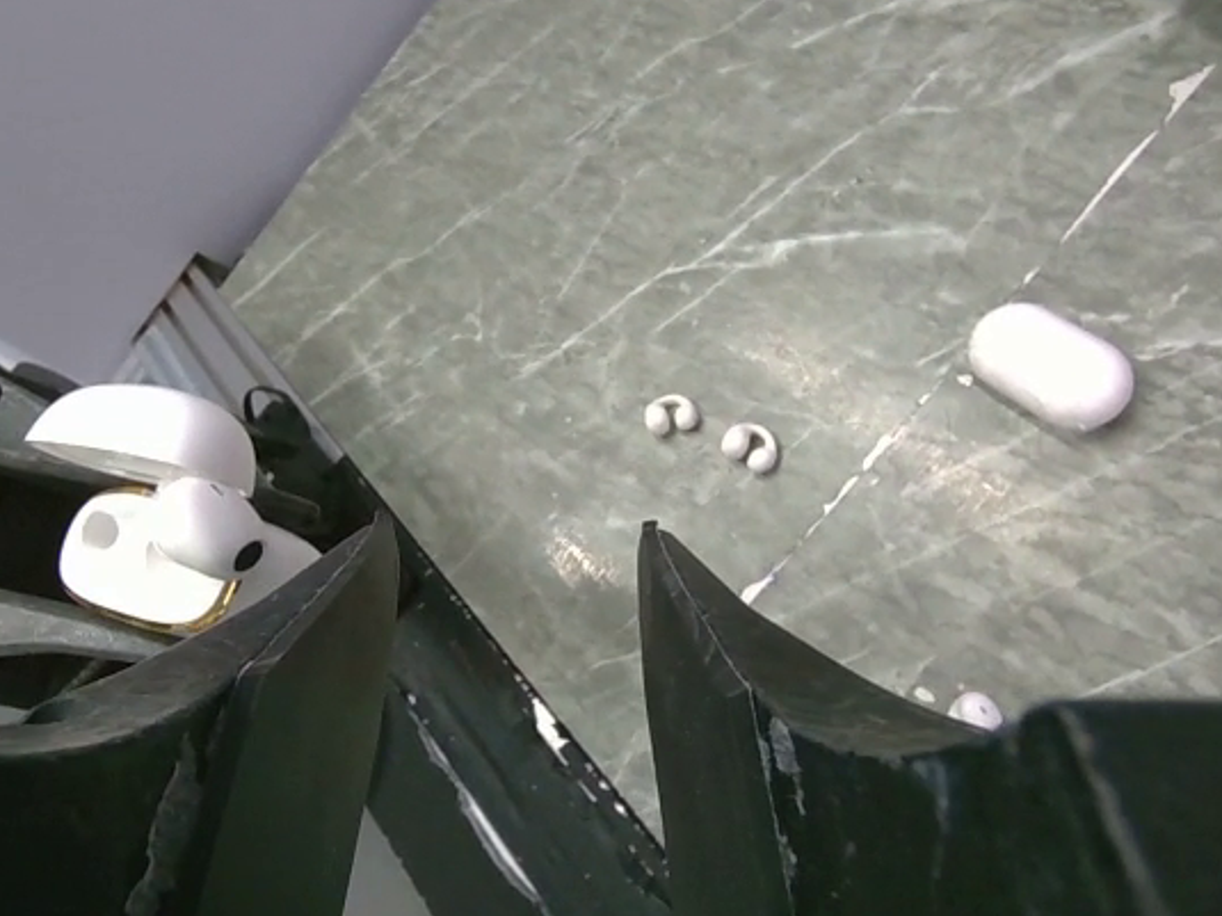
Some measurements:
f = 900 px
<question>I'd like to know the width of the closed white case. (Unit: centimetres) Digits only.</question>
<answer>4.0</answer>
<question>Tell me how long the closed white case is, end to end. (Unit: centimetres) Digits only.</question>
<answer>6.6</answer>
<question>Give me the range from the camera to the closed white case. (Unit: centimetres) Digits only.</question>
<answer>36.9</answer>
